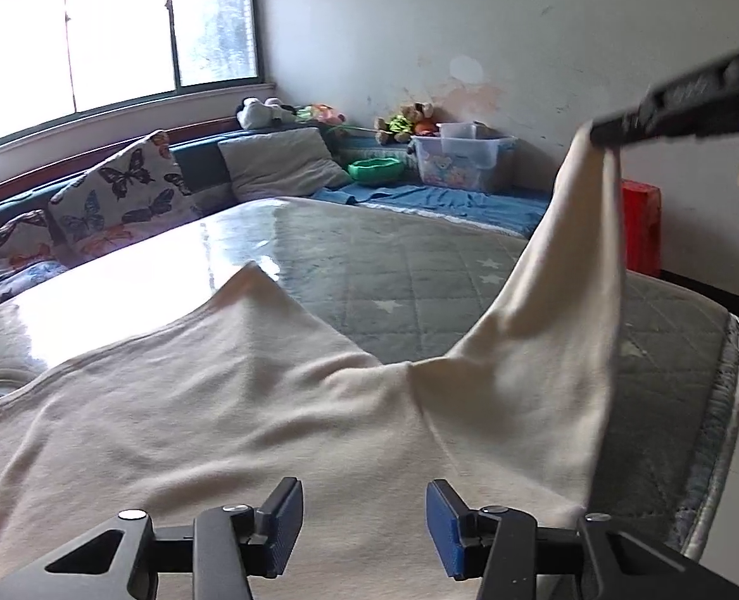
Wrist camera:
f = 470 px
Query: Report the depth value at pixel (282, 83).
Result: That's 9.9 feet.
Query: is the camera less than 9 feet away from pixel (474, 9)
Yes or no?
Result: yes
Query: Please compare pixel (108, 212) and pixel (446, 155) and say which is nearer to the camera.
Result: That would be pixel (108, 212).
Query: Depth check: which is nearer the camera, pixel (282, 111) or pixel (707, 371)?
Result: Looks like pixel (707, 371).
